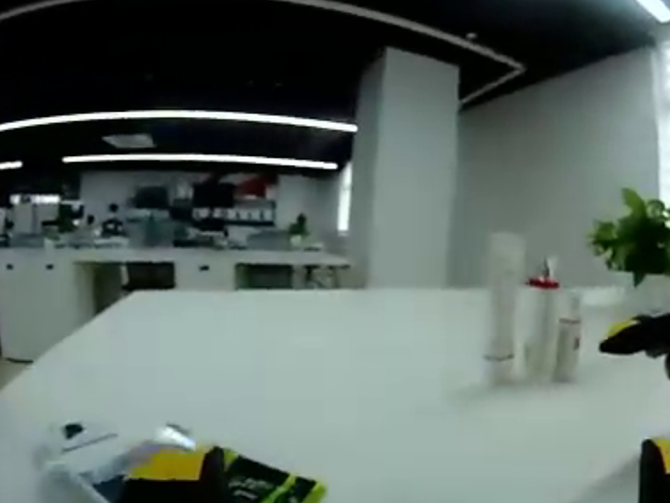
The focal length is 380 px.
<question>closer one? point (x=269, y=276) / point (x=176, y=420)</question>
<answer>point (x=176, y=420)</answer>
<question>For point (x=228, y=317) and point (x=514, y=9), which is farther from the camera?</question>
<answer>point (x=514, y=9)</answer>
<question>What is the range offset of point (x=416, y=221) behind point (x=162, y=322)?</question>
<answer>2.358 m</answer>
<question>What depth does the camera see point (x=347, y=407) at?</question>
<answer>0.361 m</answer>
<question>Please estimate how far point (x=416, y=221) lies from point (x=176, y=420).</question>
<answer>2.873 m</answer>
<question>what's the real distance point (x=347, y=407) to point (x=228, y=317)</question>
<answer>0.464 m</answer>
